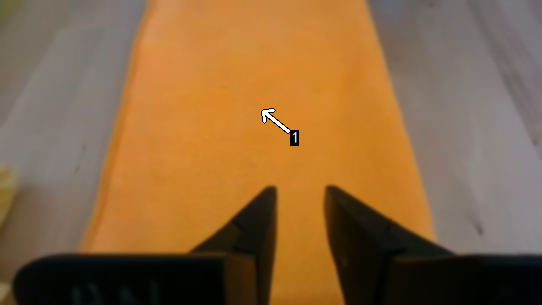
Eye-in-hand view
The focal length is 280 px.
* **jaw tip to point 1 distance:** 9.6 centimetres
